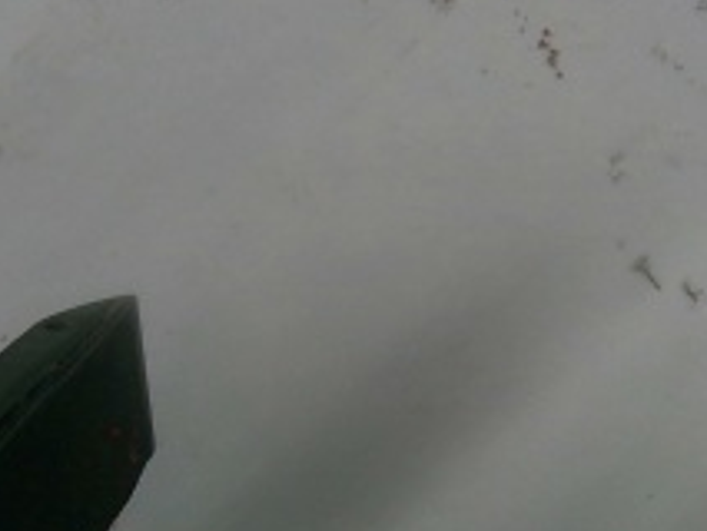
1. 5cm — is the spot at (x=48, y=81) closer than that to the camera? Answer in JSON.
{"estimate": false}
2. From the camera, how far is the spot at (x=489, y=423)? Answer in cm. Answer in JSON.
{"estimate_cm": 14.5}
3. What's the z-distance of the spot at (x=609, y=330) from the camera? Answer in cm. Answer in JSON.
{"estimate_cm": 14.6}
